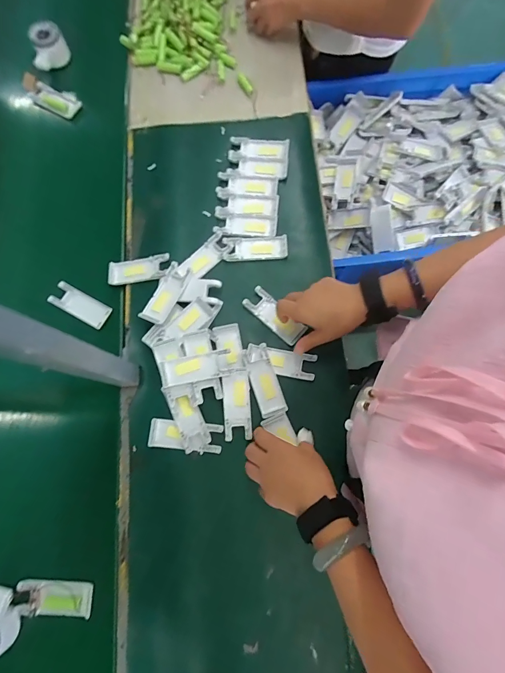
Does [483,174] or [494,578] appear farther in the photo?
[483,174]

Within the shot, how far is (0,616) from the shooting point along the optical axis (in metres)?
0.463

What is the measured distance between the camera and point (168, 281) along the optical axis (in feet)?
1.820

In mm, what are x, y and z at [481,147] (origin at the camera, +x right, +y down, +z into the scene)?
(448, -370, 683)

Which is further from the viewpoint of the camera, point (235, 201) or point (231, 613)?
point (235, 201)

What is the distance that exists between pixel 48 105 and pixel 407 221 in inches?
29.21

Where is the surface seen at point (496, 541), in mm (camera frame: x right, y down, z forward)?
(124, 104, 178)

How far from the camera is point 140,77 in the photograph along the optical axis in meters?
0.693

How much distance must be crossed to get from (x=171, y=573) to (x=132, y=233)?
1.757ft

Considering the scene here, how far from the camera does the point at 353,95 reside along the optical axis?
0.730 metres

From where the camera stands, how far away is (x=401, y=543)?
0.697 ft

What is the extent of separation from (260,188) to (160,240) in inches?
7.82

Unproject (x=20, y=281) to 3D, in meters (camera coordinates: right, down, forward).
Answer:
(-0.799, -0.188, 1.206)

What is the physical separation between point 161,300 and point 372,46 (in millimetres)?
630

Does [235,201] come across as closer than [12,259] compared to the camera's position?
Yes

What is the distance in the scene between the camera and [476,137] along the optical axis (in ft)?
2.318

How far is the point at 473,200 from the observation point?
647 millimetres

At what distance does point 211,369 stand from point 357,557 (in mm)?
289

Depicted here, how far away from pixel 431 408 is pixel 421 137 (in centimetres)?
68.5

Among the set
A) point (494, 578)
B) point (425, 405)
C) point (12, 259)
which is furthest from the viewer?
point (12, 259)

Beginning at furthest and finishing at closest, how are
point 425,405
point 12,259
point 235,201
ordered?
point 12,259 > point 235,201 > point 425,405

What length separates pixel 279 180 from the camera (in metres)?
0.619

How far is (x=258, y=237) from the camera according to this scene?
23.29 inches
